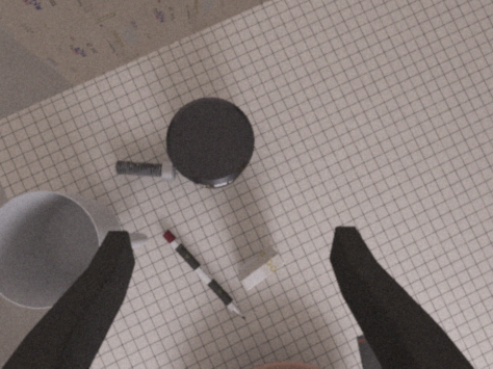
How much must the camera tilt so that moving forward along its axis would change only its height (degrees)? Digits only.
5
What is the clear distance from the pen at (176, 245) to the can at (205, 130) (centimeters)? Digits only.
6
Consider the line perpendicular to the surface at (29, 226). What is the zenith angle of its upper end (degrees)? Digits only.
83
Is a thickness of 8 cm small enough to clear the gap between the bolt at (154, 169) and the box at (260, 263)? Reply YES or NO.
YES
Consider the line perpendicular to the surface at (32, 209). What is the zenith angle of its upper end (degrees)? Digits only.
85
